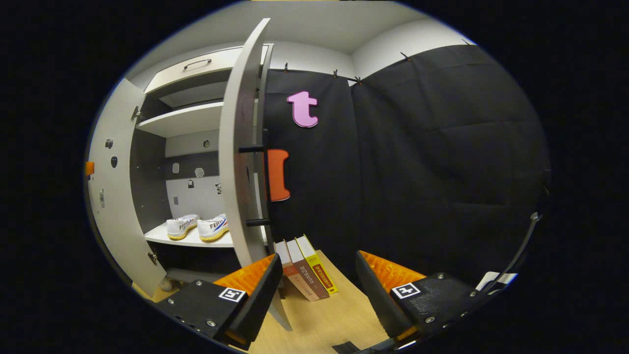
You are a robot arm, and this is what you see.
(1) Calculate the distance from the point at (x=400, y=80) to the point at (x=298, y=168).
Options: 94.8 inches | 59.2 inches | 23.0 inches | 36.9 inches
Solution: 36.9 inches
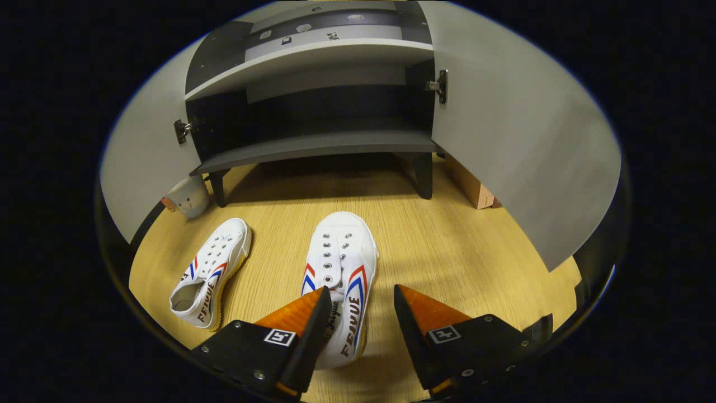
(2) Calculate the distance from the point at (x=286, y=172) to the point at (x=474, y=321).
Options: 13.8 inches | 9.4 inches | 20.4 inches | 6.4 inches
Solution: 20.4 inches
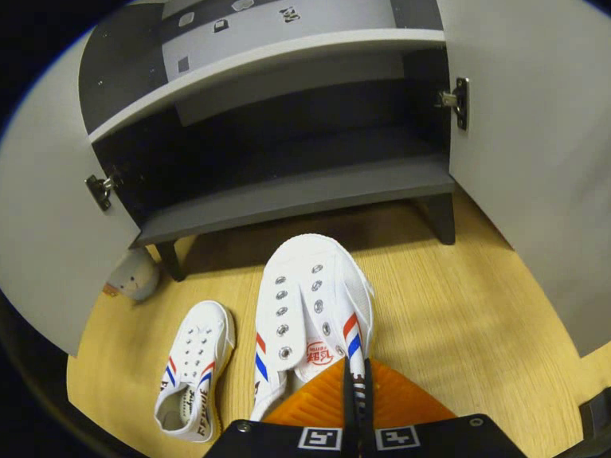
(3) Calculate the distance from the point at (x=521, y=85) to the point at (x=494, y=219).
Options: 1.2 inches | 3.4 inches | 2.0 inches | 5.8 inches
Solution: 5.8 inches
